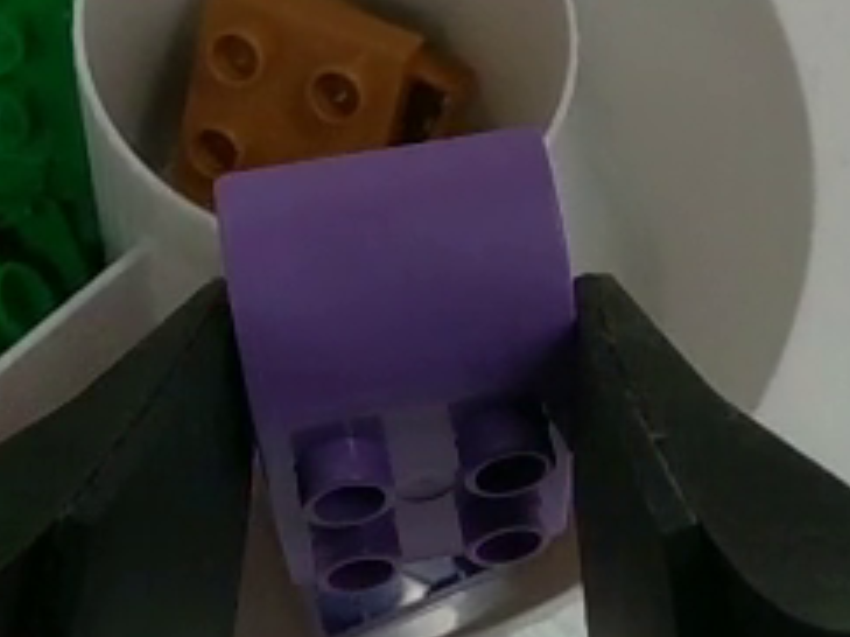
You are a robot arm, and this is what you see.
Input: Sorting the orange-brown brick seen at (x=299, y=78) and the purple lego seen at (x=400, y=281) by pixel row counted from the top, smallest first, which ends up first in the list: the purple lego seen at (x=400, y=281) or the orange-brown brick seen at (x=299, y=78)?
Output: the orange-brown brick
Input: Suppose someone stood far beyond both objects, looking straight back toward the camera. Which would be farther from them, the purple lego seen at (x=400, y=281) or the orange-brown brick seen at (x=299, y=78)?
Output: the purple lego
